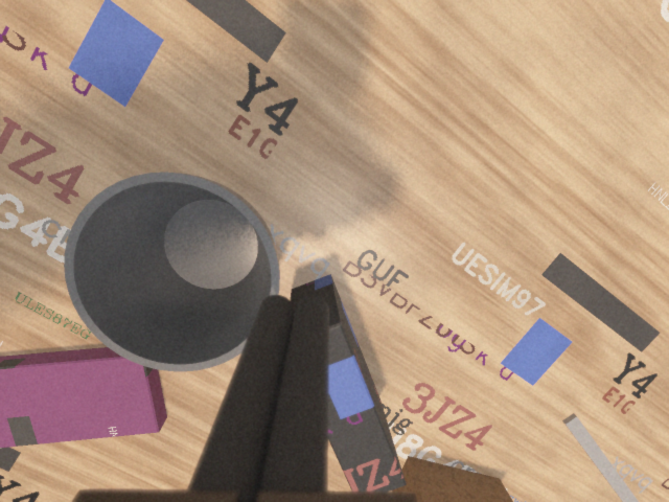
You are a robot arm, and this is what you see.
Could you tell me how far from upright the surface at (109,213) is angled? 7°
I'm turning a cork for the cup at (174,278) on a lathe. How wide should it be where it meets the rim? 71 mm
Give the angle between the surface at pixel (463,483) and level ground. 90°
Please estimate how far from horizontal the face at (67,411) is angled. 0°
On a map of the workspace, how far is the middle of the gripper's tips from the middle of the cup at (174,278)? 46 mm
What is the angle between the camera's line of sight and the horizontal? 75°
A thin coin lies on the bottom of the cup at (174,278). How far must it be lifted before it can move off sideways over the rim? 54 mm
